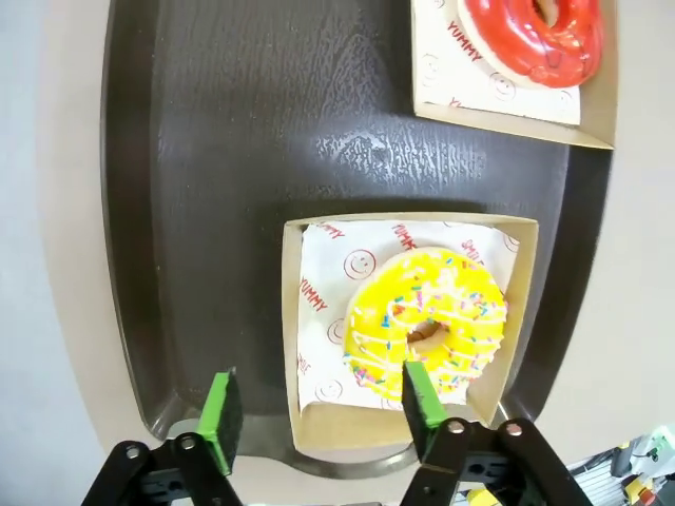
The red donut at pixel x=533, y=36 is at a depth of 14.7 centimetres.
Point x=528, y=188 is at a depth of 21.5 centimetres.
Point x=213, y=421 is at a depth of 10.5 centimetres.
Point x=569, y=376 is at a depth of 28.0 centimetres.
